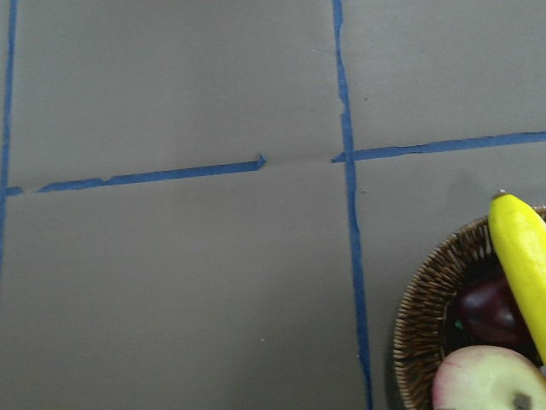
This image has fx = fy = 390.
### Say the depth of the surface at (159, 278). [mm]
Maybe 410 mm.

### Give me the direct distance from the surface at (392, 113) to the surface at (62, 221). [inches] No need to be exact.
It's about 15 in.

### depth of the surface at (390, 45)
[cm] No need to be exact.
Estimated at 40 cm.

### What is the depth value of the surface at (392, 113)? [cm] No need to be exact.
That's 39 cm.

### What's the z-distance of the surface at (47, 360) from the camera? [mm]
418 mm or so.

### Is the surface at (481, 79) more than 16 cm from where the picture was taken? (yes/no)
Yes

